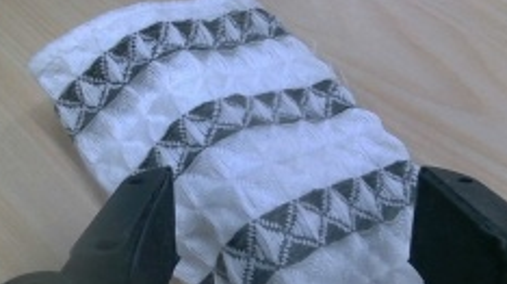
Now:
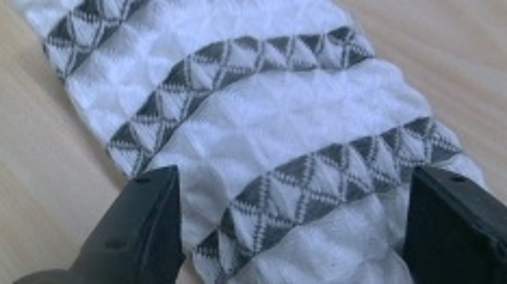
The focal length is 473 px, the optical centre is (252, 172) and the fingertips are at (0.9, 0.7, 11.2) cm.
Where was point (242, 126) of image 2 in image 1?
[231, 178]
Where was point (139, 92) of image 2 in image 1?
[141, 147]
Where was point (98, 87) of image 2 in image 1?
[104, 143]
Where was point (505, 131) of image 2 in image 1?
[481, 172]
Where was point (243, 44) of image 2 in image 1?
[232, 102]
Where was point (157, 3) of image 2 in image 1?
[155, 67]
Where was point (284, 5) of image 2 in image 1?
[272, 62]
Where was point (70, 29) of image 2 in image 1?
[78, 92]
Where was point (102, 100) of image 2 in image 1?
[108, 155]
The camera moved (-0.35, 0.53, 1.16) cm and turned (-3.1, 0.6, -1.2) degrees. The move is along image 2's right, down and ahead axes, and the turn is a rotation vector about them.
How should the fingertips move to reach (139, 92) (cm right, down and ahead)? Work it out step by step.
In image 1: (141, 147)
Lens distortion: small
Without the rotation = (141, 147) rotated by (3.1, -0.6, 1.2) degrees = (136, 119)
Disparity in y = 119 - 92 = 27 px
Pixels from centre = 119 - 172 = -53 px
Depth = (focal length * move down - pixels from centre * move ahead) / disparity = (473 * 0.53 - (-53) * 1.16) / 27 = (250.69 - (-61.48)) / 27 = 312.17 / 27 = 11.6 cm
Right of the camera = (x - centre x) * depth / focal length = (139 - 252) * 11.6 / 473 = -2.8 cm
Down from the camera = (y - centre y) * depth / focal length = (92 - 172) * 11.6 / 473 = -2.0 cm
From the fingertips = (right, down, depth) - fingertips = (-2.8, -2.0, 11.6) - (0.9, 0.7, 11.2) = (-3.7, -2.7, 0.4) cm
Between the fingers? no
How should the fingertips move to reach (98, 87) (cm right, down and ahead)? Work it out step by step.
In image 1: (104, 143)
Lens distortion: small
Without the rotation = (104, 143) rotated by (3.1, -0.6, 1.2) degrees = (99, 114)
Disparity in y = 114 - 87 = 27 px
Pixels from centre = 114 - 172 = -58 px
Depth = (focal length * move down - pixels from centre * move ahead) / disparity = (473 * 0.53 - (-58) * 1.16) / 27 = (250.69 - (-67.28)) / 27 = 317.97 / 27 = 11.8 cm
Right of the camera = (x - centre x) * depth / focal length = (98 - 252) * 11.8 / 473 = -3.8 cm
Down from the camera = (y - centre y) * depth / focal length = (87 - 172) * 11.8 / 473 = -2.1 cm
From the fingertips = (right, down, depth) - fingertips = (-3.8, -2.1, 11.8) - (0.9, 0.7, 11.2) = (-4.7, -2.8, 0.6) cm
Between the fingers? no
